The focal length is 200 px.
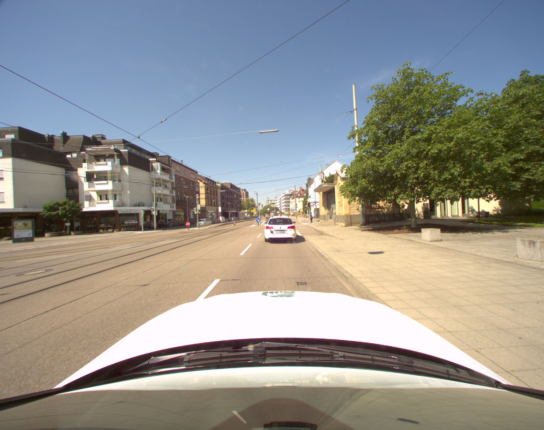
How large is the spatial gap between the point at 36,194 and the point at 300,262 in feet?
130

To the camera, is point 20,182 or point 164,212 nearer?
point 20,182

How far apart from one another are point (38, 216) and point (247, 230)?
114 feet

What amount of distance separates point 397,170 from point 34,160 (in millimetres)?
42886

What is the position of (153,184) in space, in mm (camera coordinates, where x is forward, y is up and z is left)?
(37665, 5294, 22544)

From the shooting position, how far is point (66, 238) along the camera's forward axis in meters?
23.9

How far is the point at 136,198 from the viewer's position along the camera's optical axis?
32.9 metres

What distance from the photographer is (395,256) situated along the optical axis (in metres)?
6.16

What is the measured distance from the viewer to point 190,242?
13.0 metres

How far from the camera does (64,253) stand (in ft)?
36.6

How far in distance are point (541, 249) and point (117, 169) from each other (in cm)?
4067

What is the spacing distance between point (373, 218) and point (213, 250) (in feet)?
50.8

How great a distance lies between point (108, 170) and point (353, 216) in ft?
111

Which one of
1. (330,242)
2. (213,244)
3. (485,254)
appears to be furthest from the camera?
(213,244)

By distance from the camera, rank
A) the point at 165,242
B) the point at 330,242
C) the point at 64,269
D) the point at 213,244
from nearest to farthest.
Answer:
the point at 64,269, the point at 330,242, the point at 213,244, the point at 165,242

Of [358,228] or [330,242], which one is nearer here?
[330,242]

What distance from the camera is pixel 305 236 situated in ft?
43.4

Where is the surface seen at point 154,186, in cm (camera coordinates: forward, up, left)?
(3271, 428, 1949)

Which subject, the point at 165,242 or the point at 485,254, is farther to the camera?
the point at 165,242

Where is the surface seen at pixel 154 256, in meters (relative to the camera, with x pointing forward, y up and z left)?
(8.70, -1.81, 5.19)

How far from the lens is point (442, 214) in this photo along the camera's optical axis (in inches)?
806

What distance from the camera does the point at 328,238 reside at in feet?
37.8

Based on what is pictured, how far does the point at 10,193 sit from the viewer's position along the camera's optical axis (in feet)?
83.5
